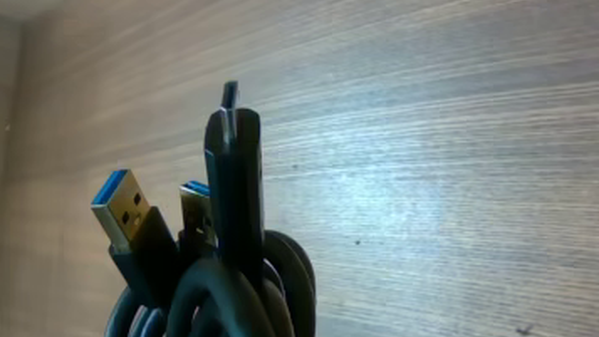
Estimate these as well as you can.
### Give me the range from the camera to the point at x=155, y=99.
0.602m.

### So which is further, the point at x=109, y=277 or the point at x=490, y=64?
The point at x=109, y=277.

### Farther one, the point at x=187, y=175 or the point at x=472, y=69?
The point at x=187, y=175.

### What's the camera depth reading for the point at x=239, y=289?
0.086m.

### What's the z-distance of the point at x=473, y=146 from the camera?
0.344m.

### What's the 3D distance the point at x=490, y=64 to the point at x=473, y=146?
0.052m.

### How far do you reckon the point at x=187, y=175 is from the point at x=239, y=289?
0.465m.

